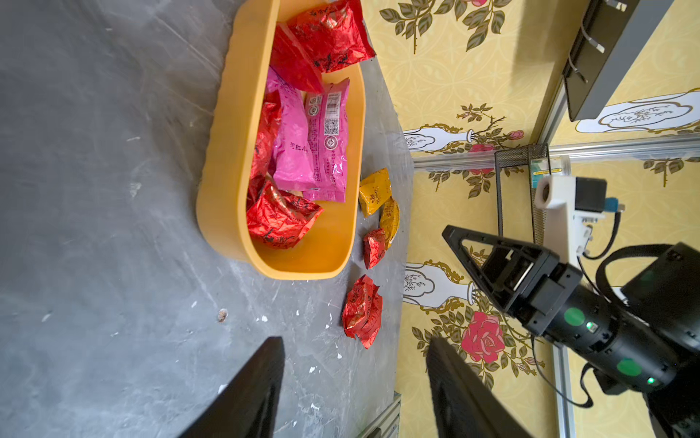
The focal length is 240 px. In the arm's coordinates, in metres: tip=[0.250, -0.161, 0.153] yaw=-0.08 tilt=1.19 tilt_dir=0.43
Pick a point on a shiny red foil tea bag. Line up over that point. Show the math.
Shiny red foil tea bag: at (280, 216)
Spot straight below the gripper: (144, 297)
Gap right in the image ≈ 0.078 m
Gap up in the image ≈ 0.048 m
Image right, in the arm's axes = (cos(yaw), sin(yaw)) = (cos(-0.08), sin(-0.08)) = (0.997, -0.080)
Image up, in the arm's axes = (-sin(yaw), cos(yaw)) = (0.080, 0.997)
Move = gap right × image right + gap up × image up = 0.078 × (0.997, -0.080) + 0.048 × (0.080, 0.997) = (0.082, 0.042) m
Target = tip + move = (0.250, -0.161) + (0.082, 0.042) = (0.332, -0.119) m
Distance to move = √(0.082² + 0.042²) = 0.092 m
Already lined up (within 0.02 m)? 0.092 ≥ 0.02, so no
